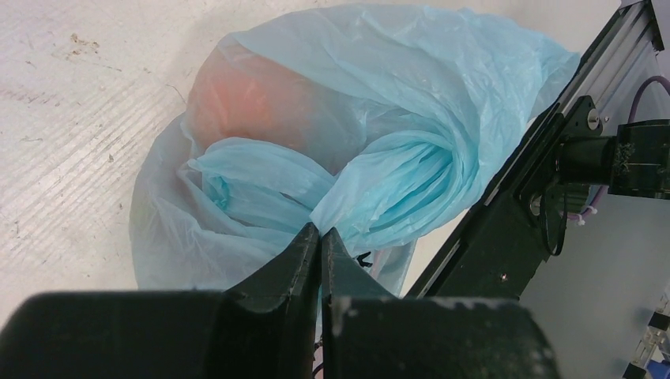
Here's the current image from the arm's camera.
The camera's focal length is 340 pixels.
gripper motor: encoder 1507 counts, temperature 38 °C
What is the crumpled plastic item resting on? A scuffed white surface
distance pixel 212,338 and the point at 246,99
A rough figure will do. 19 cm.
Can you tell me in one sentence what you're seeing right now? I see a thin, light blue plastic bag with something reddish-orange inside it, lying on a worn pale surface in front of my dark gripper, with black hardware and a metal rail off to the right.
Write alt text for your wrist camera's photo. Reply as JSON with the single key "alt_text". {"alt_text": "A dark robot gripper over a translucent light blue plastic bag on a scuffed white surface, with an orange-red shape showing through the bag."}
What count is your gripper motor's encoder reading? 1507 counts
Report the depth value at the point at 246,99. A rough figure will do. 20 cm.
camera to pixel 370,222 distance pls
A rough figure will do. 15 cm.
